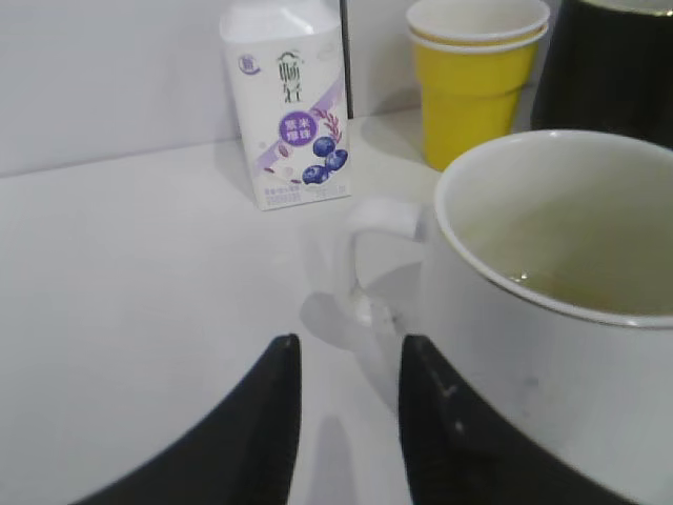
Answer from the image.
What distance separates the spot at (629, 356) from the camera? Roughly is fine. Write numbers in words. eleven centimetres
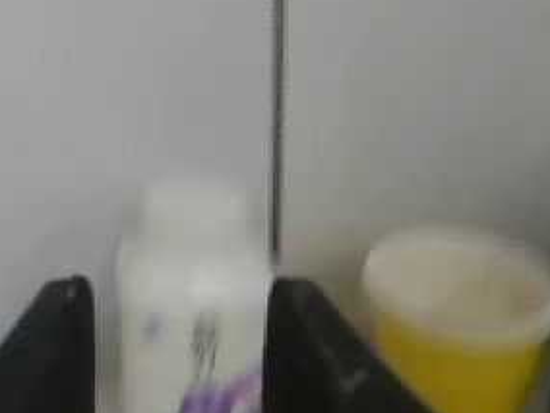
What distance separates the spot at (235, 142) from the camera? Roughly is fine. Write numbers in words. forty-one centimetres
